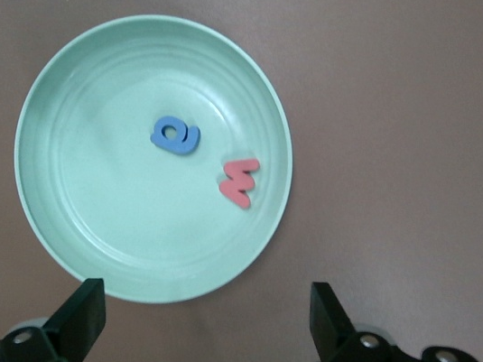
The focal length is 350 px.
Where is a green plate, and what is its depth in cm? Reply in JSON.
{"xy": [130, 212], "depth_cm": 26.7}
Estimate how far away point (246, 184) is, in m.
0.251
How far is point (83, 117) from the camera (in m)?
0.267
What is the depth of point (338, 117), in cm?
25.3
